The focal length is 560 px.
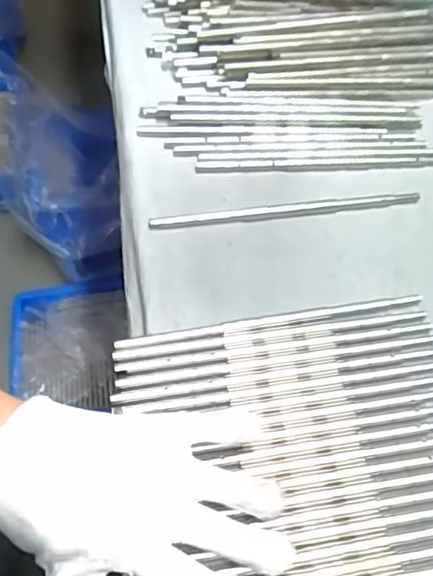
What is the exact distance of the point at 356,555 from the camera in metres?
0.29

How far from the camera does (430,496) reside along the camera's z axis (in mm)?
314

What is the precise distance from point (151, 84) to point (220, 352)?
0.28 metres

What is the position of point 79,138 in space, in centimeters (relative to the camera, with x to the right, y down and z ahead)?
(-30.3, -32.9, 127.2)

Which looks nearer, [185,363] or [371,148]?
[185,363]

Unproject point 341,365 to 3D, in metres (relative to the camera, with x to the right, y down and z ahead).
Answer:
(0.081, 0.051, 0.363)

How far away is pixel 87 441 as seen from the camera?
0.29 meters

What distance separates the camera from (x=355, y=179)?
0.47m

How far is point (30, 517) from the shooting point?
255mm

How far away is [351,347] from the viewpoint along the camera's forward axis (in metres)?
0.37

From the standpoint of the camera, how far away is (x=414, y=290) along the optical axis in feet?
1.32

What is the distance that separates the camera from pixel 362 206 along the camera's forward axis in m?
0.45

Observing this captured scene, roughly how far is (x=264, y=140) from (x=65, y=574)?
0.36m

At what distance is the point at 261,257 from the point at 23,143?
98.6 cm

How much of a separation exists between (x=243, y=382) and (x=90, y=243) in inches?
32.90

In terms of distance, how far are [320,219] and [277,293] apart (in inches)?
3.34

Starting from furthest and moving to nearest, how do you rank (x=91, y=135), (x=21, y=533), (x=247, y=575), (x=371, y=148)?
(x=91, y=135) > (x=371, y=148) > (x=247, y=575) > (x=21, y=533)

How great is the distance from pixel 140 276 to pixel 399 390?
0.19m

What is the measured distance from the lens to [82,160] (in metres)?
1.29

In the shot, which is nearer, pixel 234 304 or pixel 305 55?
pixel 234 304

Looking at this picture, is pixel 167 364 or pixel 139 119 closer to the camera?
pixel 167 364

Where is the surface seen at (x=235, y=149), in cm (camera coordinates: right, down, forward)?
(1.6, -11.6, 48.2)

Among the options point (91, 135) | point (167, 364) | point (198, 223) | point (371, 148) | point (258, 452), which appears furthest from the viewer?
point (91, 135)
